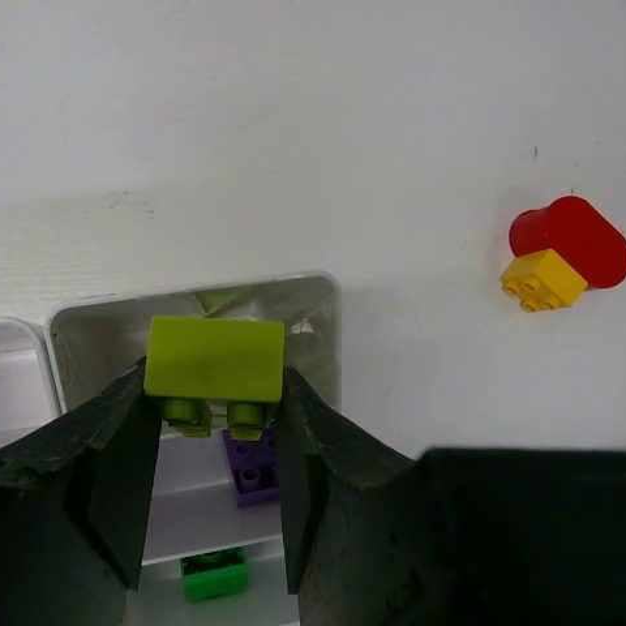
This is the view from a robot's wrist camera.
### Rejecting the object shown higher in the frame, which of the lime-green lego seen at (x=201, y=359) or the purple brick seen at (x=253, y=459) would be chosen?
Options: the purple brick | the lime-green lego
the purple brick

### Does the lime-green lego seen at (x=201, y=359) fail to be farther from the camera than the green lego seen at (x=213, y=574)?
Options: no | yes
yes

